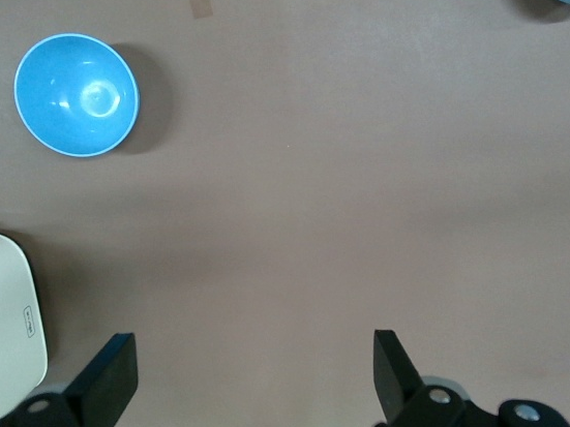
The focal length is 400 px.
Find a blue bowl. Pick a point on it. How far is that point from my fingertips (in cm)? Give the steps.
Where the fingertips would meet: at (257, 338), depth ≈ 16.4 cm
Blue bowl: at (76, 87), depth ≈ 47.8 cm
Forward = object depth - fingertip depth = 47.8 - 16.4 = 31.4 cm
Right of the fingertips ≈ -23.8 cm
Down from the fingertips ≈ -18.2 cm
Total distance = √(forward² + right² + down²) = √(31.4² + (-23.8)² + (-18.2)²) = 43.4 cm
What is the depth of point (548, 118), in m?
0.52
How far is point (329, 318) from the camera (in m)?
0.57
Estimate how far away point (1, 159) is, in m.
0.51
